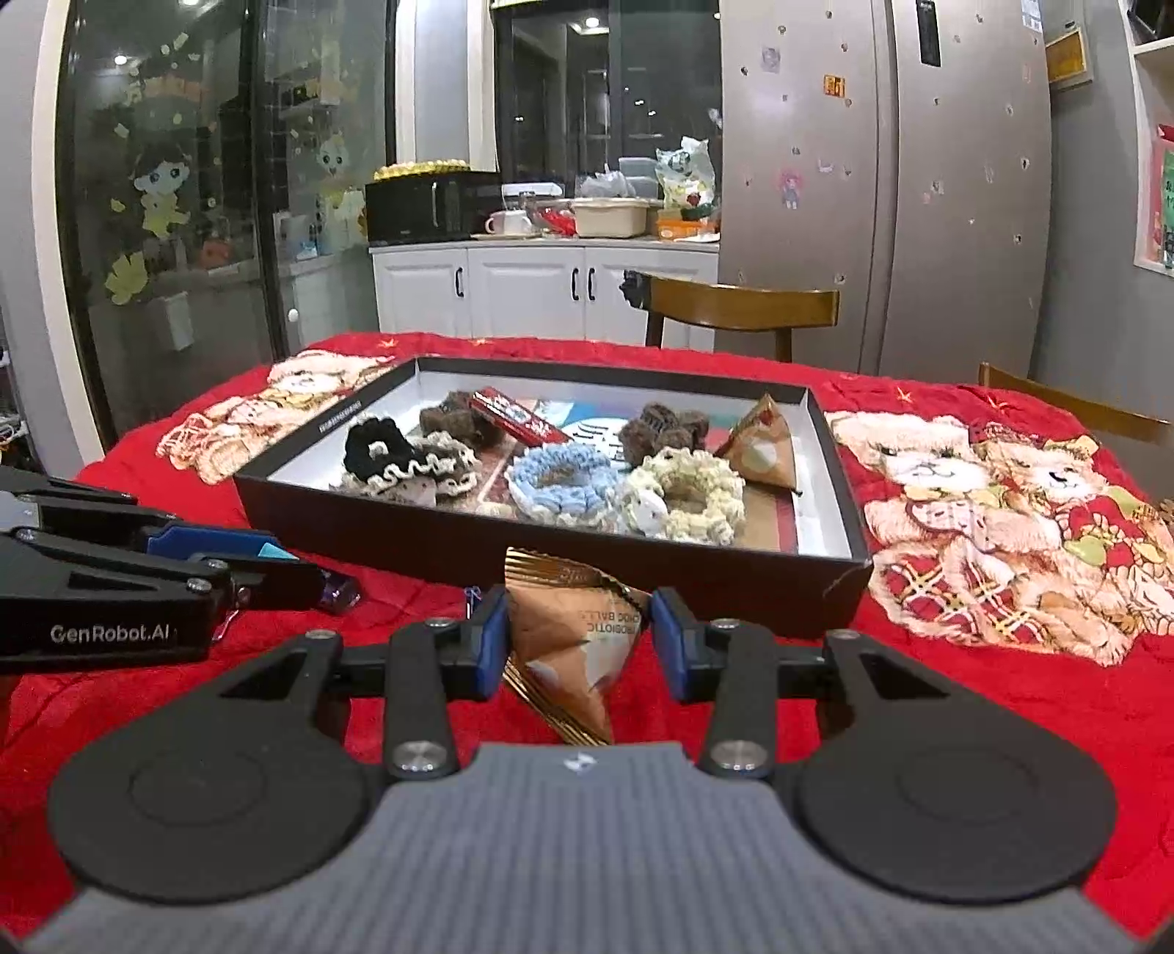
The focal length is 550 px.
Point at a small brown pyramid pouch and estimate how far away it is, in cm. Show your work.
Pixel: (760, 448)
Edges: (738, 421), (796, 467)
Apparent size = √((796 − 738)² + (467 − 421)²) = 74 px
True size ≈ 4.2 cm
Depth = focal length × true size / apparent size = 550 × 4.2 / 74 = 31.2 cm
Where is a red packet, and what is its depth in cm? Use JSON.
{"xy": [519, 422], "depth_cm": 33.8}
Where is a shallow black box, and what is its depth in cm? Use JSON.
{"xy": [808, 591], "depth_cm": 20.1}
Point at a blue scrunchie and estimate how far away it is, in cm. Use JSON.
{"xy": [585, 492], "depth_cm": 27.6}
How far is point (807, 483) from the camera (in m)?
0.308
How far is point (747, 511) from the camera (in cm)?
29.1
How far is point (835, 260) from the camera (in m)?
1.198
